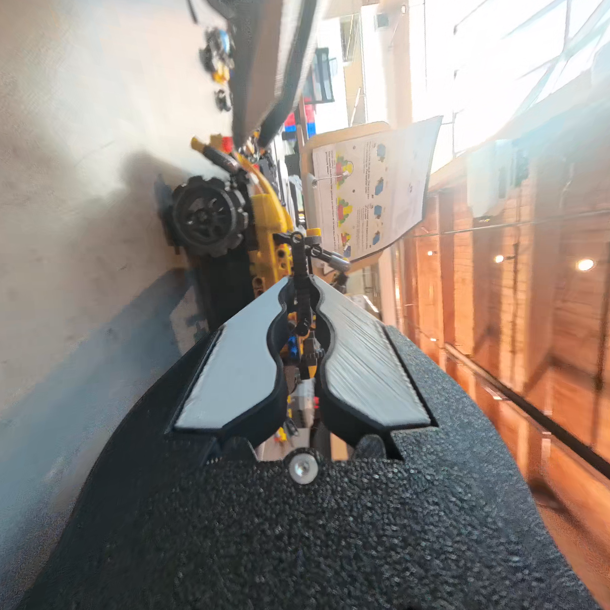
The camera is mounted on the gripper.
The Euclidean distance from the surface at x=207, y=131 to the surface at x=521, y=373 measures 5035 millimeters.
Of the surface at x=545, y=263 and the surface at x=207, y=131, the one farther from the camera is the surface at x=545, y=263.
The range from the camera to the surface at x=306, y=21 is 115 millimeters.
